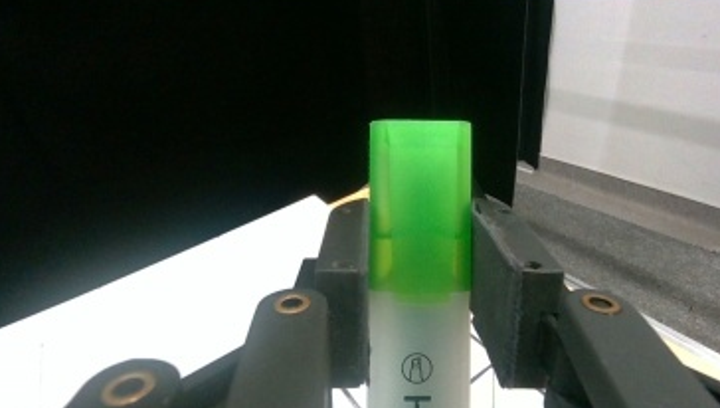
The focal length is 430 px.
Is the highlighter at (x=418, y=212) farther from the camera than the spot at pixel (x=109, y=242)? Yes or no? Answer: no
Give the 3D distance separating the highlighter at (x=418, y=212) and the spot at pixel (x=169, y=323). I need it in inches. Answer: approx. 13.7 in
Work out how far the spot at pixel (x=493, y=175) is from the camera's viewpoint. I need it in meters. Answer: approx. 1.344 m
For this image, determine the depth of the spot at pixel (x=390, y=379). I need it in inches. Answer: approx. 3.6 in
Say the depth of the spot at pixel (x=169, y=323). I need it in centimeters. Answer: approx. 37.2 cm
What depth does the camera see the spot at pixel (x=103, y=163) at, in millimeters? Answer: approx. 1010 mm
